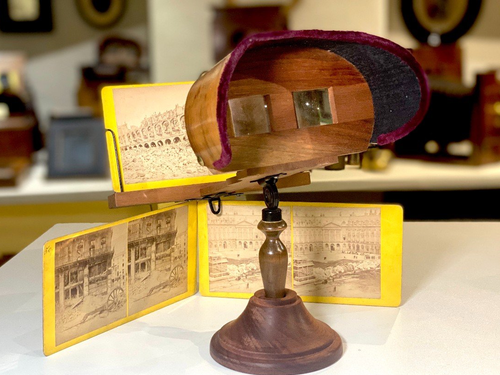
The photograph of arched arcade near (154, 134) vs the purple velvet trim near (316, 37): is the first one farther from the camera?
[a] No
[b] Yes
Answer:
b
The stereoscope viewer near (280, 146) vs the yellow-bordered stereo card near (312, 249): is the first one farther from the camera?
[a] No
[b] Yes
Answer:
a
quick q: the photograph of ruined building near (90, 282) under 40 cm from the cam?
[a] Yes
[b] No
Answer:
b
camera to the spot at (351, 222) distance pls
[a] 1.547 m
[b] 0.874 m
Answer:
b
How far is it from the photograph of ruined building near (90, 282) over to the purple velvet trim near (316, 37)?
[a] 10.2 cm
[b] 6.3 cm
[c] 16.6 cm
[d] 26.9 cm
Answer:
d
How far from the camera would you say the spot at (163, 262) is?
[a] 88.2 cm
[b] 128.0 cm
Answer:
a
